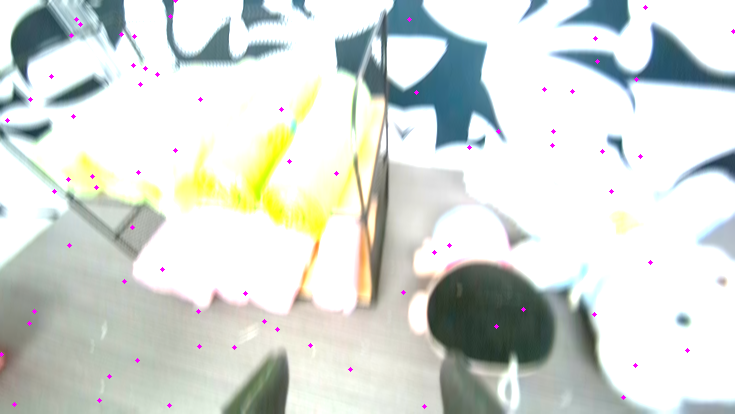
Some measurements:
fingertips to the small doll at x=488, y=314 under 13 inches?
yes
